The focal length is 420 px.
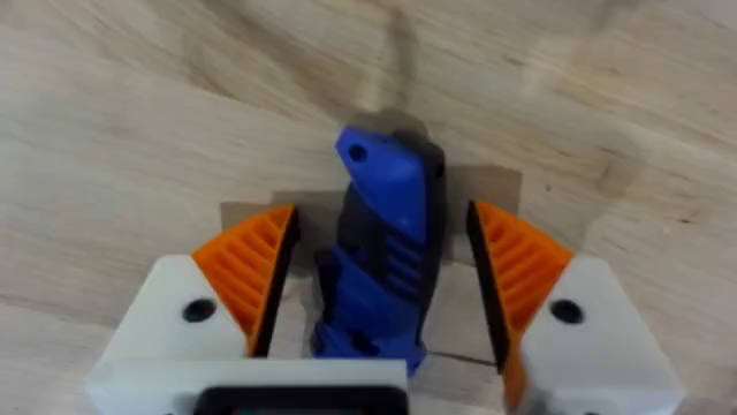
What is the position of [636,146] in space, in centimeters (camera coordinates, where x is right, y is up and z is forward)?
(12.4, 2.6, 19.8)

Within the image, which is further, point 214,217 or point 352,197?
point 214,217

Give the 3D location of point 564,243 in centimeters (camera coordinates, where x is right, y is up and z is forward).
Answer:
(9.8, -2.2, 21.6)

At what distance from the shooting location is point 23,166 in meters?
0.185

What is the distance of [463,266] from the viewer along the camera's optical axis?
0.217 m

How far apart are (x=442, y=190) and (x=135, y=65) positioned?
0.140 metres

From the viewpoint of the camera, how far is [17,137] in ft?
0.593

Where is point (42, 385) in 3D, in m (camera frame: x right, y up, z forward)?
(-0.183, -0.102, 0.232)

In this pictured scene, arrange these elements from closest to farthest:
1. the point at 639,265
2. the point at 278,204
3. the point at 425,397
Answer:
the point at 278,204 < the point at 639,265 < the point at 425,397

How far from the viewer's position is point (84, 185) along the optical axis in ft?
0.624

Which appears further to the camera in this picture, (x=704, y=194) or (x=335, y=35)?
(x=704, y=194)

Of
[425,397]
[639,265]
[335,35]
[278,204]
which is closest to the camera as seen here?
[335,35]

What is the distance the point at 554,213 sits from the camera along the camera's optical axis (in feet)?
0.686

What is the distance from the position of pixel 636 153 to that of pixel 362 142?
0.131m

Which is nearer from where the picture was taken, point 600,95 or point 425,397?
point 600,95

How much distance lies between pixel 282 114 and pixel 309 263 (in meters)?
0.075

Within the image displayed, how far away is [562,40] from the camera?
17.8 cm

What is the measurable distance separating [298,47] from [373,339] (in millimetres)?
132

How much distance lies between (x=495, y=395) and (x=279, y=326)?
0.136 metres

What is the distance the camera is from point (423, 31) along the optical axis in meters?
0.174

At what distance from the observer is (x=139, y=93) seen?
17.7 cm

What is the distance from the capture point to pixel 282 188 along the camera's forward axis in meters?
0.196

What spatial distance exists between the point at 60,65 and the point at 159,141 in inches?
1.82
